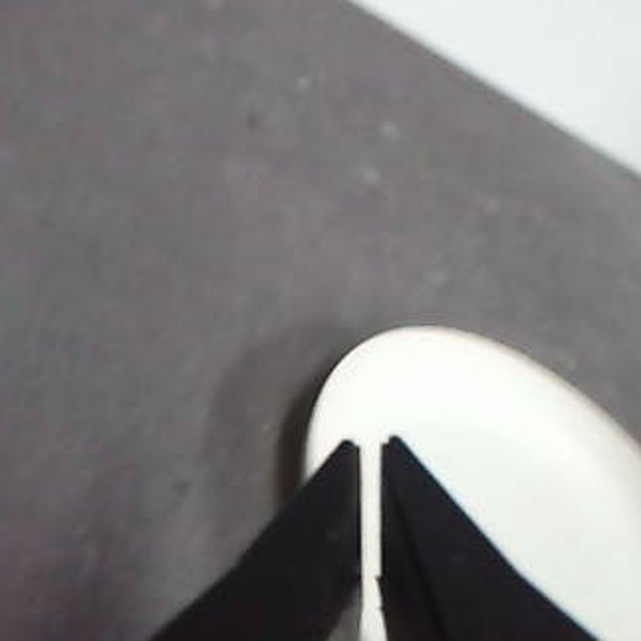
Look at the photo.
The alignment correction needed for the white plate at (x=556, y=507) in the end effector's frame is 7.7 cm right and 16.6 cm down.
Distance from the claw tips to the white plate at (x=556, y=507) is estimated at 28.4 cm.
